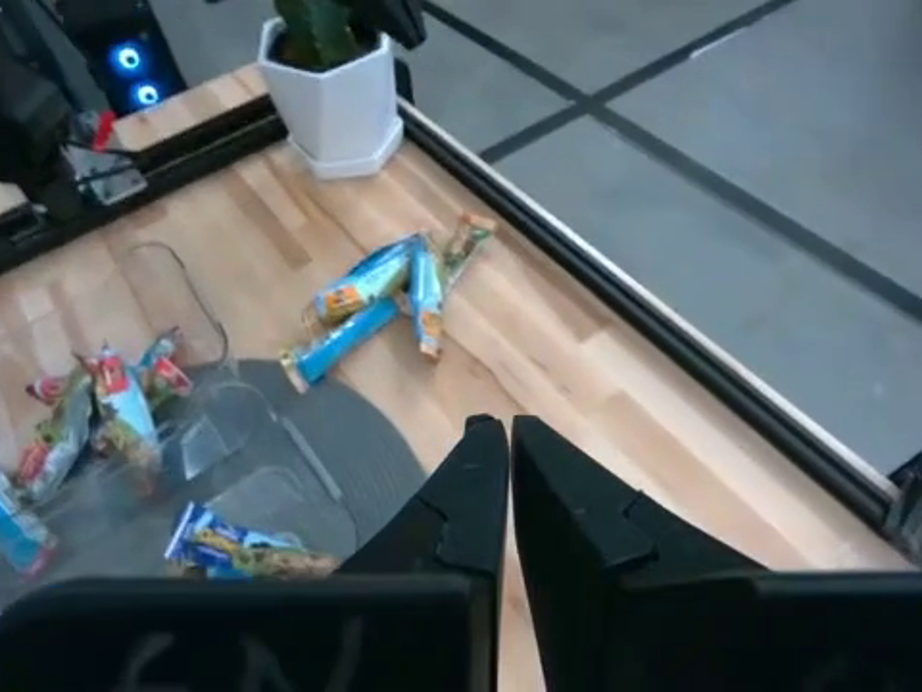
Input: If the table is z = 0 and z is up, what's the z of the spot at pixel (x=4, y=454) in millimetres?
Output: 0 millimetres
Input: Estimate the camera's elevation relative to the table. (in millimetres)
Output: 460 millimetres
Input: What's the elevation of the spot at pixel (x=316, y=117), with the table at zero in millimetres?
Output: 82 millimetres
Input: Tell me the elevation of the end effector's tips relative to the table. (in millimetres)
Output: 360 millimetres
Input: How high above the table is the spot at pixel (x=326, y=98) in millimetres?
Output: 106 millimetres
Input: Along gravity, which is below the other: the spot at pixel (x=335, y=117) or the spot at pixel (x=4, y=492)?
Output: the spot at pixel (x=4, y=492)
